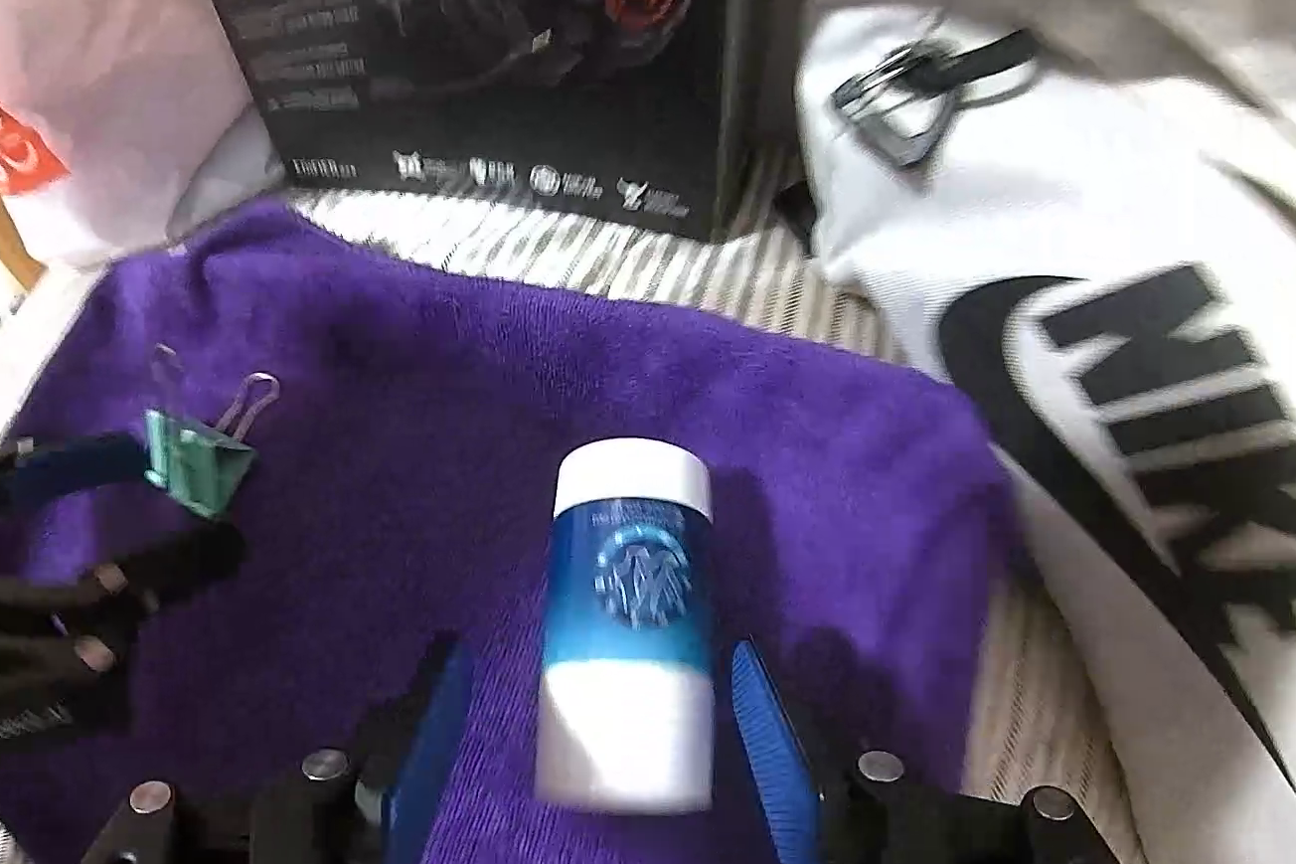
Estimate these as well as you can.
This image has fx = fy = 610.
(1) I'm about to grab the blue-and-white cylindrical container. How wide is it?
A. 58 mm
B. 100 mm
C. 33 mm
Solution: C.
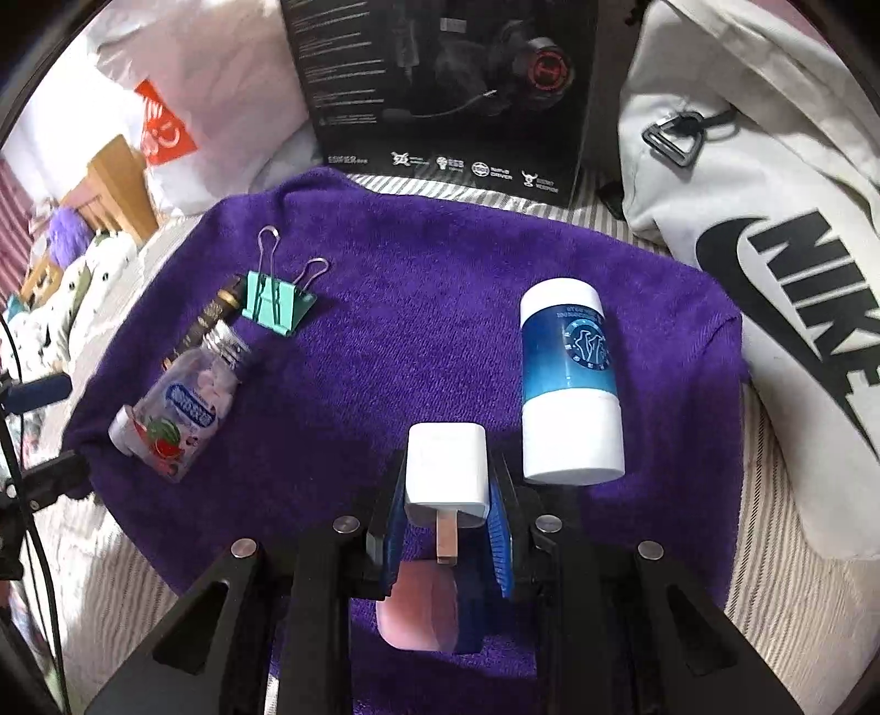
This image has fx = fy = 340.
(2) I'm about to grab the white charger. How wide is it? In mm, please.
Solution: 25 mm
